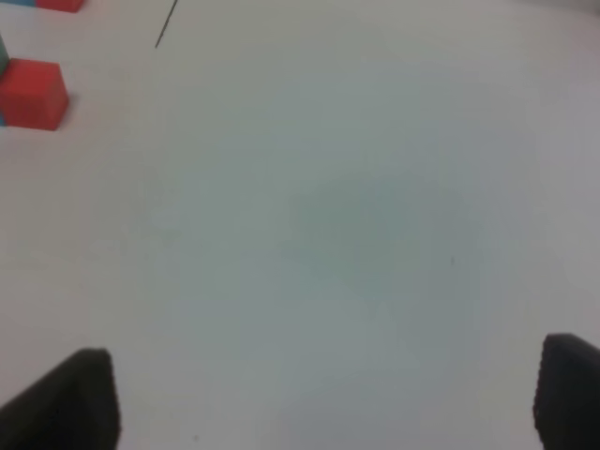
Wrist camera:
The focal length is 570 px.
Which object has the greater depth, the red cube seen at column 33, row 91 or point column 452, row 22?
point column 452, row 22
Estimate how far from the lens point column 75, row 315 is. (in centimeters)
around 38.0 cm
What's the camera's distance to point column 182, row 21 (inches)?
around 23.4 in
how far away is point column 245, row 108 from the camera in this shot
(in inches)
around 20.7 in
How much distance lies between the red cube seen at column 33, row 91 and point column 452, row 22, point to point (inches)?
around 17.7 in
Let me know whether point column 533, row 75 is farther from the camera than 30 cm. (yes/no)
yes
